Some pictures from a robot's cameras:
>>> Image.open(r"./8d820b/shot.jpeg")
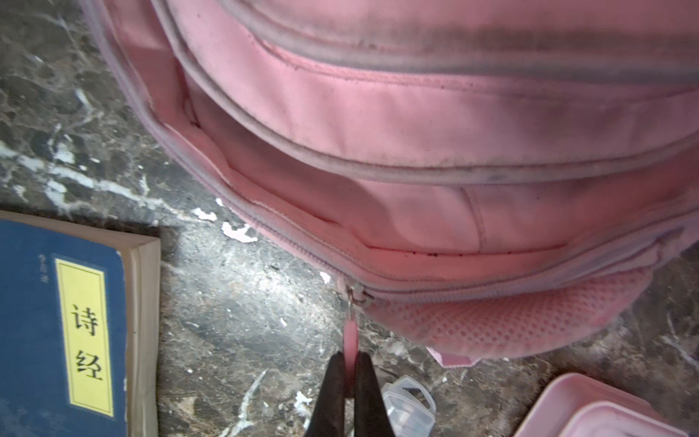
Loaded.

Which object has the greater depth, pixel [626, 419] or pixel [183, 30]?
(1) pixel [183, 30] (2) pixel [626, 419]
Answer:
(2)
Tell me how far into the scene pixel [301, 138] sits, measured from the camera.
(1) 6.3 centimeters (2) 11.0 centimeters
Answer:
(2)
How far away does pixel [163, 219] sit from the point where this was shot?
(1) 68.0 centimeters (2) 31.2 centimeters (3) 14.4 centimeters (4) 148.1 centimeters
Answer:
(3)
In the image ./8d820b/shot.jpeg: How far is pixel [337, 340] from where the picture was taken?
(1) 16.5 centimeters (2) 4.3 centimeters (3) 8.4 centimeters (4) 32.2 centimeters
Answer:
(1)
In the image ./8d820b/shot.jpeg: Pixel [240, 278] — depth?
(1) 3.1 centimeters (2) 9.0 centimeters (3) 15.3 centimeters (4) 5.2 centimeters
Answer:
(3)
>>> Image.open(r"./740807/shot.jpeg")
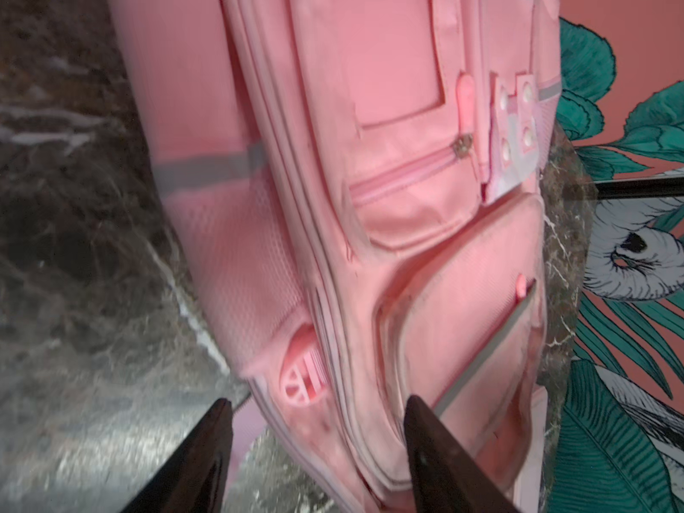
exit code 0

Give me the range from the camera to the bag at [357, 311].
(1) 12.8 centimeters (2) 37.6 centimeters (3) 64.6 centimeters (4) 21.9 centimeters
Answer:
(1)
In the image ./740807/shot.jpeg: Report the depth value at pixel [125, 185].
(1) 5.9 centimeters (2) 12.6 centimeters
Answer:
(2)
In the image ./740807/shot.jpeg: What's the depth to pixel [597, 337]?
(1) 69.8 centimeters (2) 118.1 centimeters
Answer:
(1)
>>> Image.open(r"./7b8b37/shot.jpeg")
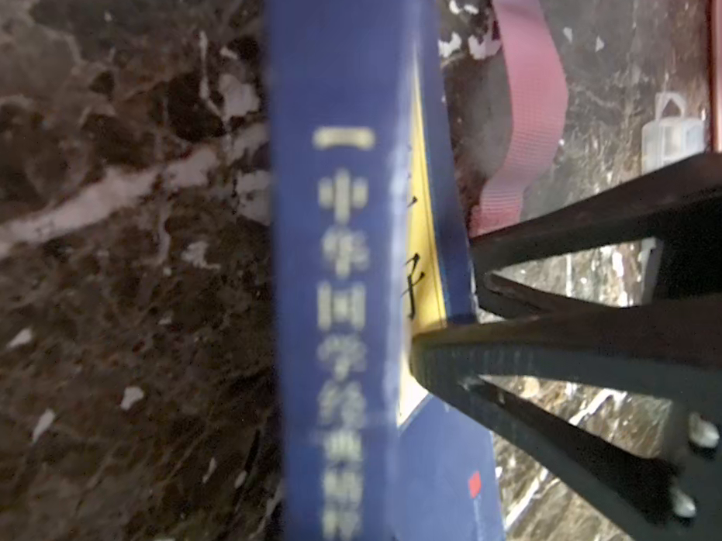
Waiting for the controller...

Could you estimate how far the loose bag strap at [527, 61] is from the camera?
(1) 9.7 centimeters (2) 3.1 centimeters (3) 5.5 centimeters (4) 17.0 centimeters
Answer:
(4)
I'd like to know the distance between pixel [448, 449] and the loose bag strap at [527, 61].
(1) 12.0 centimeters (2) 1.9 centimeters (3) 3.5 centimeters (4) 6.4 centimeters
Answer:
(1)
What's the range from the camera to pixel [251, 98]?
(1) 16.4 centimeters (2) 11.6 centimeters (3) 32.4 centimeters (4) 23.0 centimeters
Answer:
(2)
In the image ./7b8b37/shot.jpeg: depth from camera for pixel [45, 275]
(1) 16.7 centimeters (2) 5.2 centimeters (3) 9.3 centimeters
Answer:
(3)
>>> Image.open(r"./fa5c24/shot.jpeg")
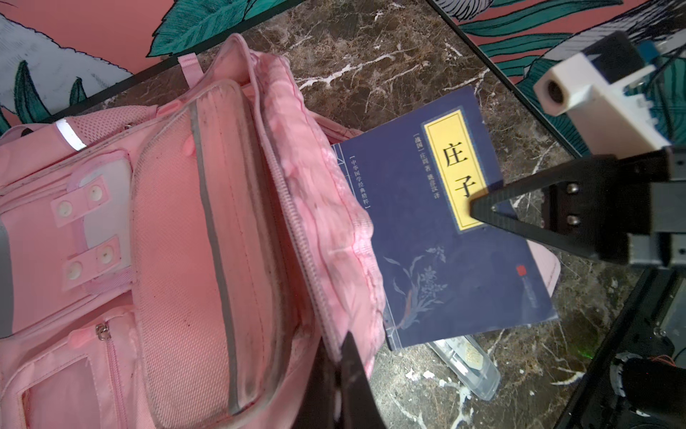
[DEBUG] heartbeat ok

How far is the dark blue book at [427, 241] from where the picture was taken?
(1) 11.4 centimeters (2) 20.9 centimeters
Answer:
(2)
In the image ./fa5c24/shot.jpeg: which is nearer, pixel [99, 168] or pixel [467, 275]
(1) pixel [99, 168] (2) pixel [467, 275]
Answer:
(2)
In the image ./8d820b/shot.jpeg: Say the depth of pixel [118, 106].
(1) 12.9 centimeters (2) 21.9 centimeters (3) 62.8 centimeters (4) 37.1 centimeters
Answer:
(1)
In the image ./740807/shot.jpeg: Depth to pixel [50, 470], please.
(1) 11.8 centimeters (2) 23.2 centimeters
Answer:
(1)
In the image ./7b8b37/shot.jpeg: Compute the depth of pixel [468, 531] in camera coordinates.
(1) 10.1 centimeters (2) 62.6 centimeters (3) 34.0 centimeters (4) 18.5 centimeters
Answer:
(4)
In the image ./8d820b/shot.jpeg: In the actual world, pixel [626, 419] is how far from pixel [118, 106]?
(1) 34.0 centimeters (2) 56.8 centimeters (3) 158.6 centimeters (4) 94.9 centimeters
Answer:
(1)
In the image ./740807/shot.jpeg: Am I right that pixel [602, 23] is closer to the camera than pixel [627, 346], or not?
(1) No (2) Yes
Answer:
(2)
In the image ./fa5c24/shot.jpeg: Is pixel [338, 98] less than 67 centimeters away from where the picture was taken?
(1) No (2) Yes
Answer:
(2)
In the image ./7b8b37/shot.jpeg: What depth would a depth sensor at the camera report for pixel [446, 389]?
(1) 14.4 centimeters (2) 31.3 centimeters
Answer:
(1)
